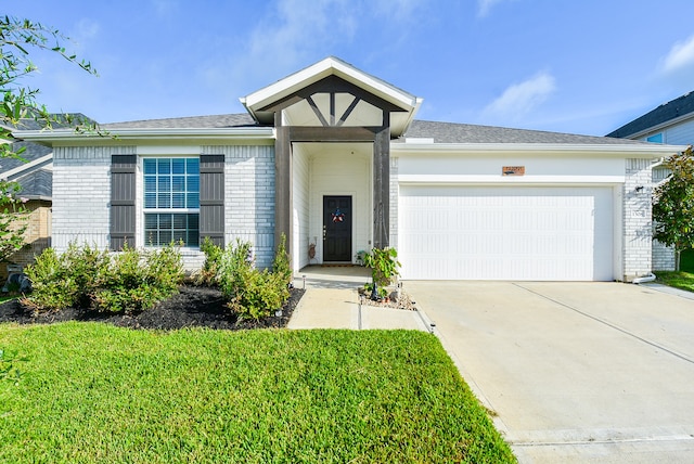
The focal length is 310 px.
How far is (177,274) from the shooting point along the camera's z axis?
5.07m

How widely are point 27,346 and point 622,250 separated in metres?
11.0

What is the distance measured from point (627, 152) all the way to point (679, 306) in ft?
11.9

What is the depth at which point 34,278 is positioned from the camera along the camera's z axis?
4750 mm

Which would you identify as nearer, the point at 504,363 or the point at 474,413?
the point at 474,413

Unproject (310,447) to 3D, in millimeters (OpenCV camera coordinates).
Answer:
(-238, 1411, 2064)

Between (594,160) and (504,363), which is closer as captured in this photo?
(504,363)

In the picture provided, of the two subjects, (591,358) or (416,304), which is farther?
(416,304)

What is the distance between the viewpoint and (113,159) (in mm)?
6730

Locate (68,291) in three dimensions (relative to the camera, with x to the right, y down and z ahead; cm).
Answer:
(-430, 91, 487)

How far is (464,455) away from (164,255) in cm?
483

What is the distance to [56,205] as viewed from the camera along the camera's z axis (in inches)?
265

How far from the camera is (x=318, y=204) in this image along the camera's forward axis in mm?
10031

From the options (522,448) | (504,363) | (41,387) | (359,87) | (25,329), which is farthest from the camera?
(359,87)

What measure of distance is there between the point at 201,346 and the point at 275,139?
4334 millimetres

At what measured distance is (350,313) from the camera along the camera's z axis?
4934 millimetres

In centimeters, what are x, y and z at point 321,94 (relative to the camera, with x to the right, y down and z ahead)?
(-55, -294, 675)

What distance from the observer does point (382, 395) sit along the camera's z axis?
2637 millimetres

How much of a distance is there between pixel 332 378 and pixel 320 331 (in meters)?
1.23

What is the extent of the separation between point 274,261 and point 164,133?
350 cm

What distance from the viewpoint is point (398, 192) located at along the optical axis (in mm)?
7656

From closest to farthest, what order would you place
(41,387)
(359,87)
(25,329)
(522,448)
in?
(522,448) < (41,387) < (25,329) < (359,87)

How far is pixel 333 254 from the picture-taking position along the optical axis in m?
10.1
